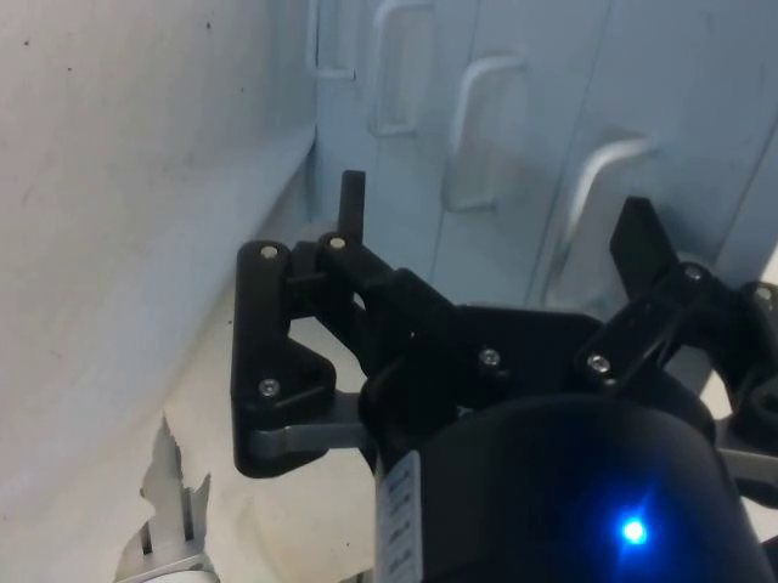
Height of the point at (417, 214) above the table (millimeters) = 150
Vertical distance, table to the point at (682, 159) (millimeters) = 301
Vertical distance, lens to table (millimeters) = 442
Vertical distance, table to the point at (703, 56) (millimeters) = 295
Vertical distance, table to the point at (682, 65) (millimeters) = 289
